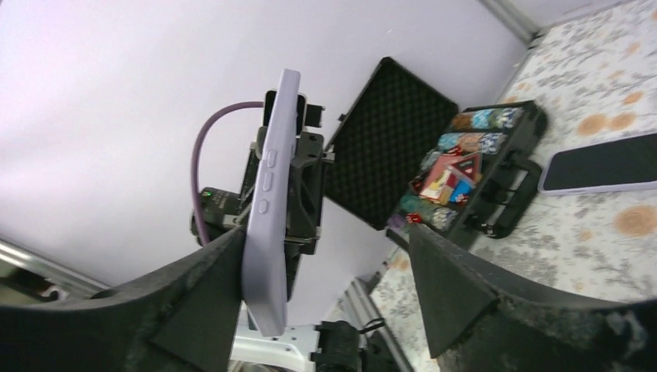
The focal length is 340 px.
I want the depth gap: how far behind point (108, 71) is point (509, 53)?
Roughly 0.137 meters farther from the camera.
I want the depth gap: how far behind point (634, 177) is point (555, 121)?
Roughly 0.166 meters farther from the camera.
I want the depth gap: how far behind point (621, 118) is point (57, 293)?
Roughly 0.250 meters farther from the camera.
